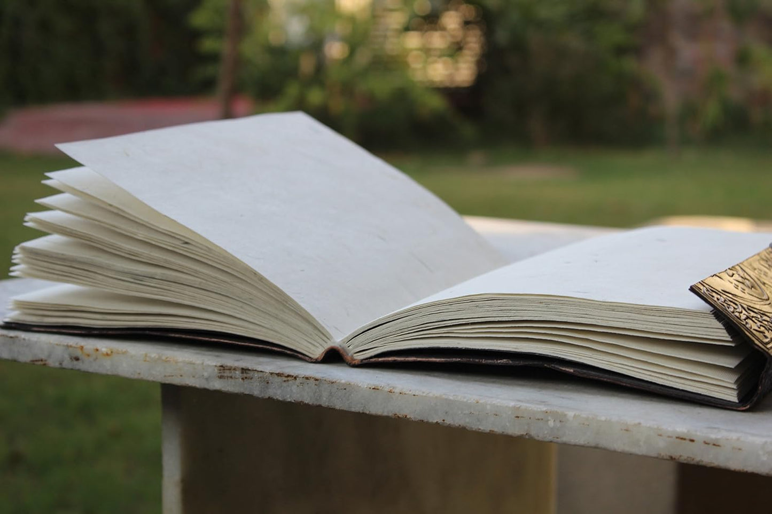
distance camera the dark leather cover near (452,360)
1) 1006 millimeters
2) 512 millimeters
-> 2
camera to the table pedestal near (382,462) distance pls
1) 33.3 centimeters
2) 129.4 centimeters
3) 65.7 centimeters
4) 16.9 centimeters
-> 3
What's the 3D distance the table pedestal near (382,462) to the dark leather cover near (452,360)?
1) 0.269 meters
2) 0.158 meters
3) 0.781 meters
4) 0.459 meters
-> 2
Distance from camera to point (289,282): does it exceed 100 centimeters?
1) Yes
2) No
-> 2
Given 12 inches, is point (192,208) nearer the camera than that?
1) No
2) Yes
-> 1
